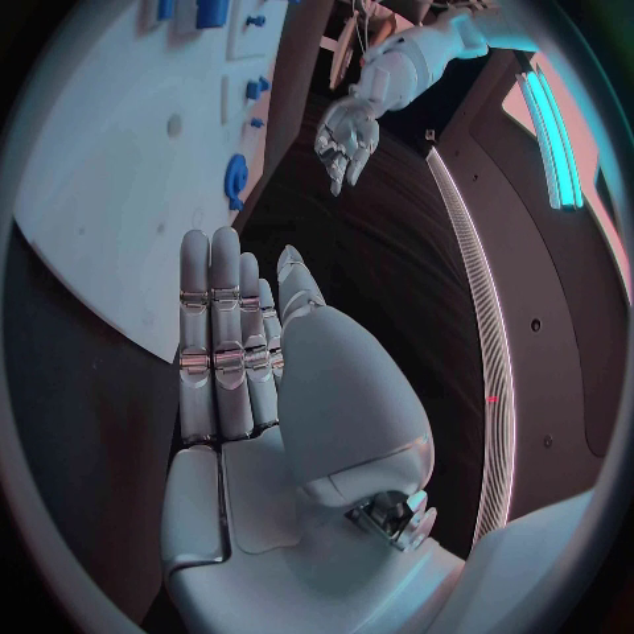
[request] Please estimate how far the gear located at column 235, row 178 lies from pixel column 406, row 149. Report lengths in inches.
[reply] approx. 109.1 inches
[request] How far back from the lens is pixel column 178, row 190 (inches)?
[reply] approx. 5.4 inches
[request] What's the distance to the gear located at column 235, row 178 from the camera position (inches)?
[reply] approx. 9.3 inches
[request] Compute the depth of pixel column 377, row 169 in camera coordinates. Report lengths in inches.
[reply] approx. 54.5 inches
